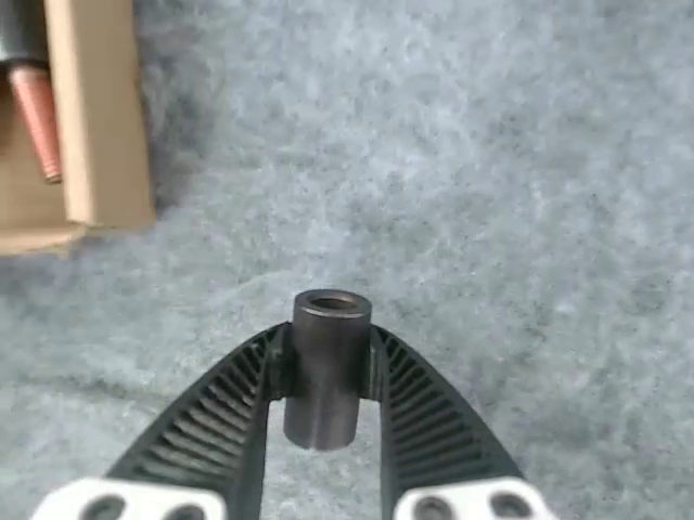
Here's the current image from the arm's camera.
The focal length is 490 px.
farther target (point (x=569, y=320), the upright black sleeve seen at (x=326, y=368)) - point (x=569, y=320)
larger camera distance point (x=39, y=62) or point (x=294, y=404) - point (x=39, y=62)
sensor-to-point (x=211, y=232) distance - 15.3 cm
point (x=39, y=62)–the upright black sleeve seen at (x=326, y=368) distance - 12.3 cm
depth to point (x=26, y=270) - 15.5 cm
